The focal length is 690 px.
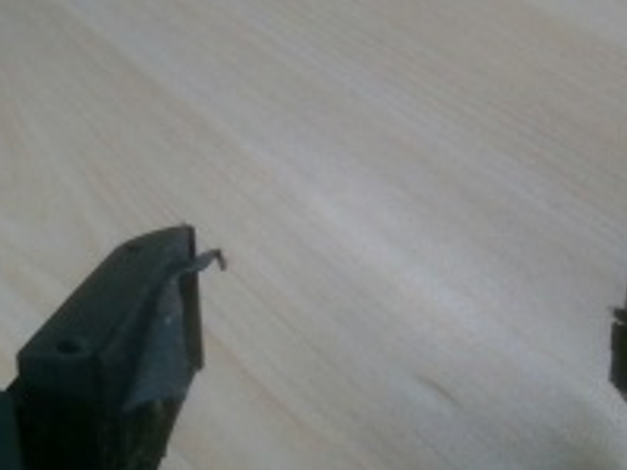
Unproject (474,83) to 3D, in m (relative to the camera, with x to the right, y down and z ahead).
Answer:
(0.041, -0.039, 0.173)

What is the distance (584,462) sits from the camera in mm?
125

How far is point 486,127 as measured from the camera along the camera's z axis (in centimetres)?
16.5

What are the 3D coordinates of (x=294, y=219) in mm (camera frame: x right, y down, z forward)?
(-4, -4, 163)

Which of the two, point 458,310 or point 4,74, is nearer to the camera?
point 458,310

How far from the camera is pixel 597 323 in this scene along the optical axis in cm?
13.7

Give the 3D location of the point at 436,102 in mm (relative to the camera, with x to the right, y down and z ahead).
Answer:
(31, -34, 172)

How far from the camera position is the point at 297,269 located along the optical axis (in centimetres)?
15.6

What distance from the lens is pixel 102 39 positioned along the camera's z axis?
0.207 meters

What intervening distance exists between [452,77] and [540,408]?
0.087 meters

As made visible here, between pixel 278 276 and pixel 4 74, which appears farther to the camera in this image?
pixel 4 74

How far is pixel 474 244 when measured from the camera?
0.494ft

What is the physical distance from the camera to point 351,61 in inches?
7.25

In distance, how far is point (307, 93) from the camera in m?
0.182

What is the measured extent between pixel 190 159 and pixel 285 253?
0.039m

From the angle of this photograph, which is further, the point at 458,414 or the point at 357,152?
the point at 357,152

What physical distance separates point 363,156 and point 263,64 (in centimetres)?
4.4

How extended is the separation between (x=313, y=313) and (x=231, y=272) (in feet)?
0.074

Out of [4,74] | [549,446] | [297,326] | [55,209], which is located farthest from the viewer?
[4,74]

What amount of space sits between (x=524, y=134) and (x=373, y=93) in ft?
0.132

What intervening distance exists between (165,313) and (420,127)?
103 millimetres

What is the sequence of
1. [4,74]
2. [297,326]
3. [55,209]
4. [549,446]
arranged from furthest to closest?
1. [4,74]
2. [55,209]
3. [297,326]
4. [549,446]

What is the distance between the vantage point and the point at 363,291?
150 millimetres
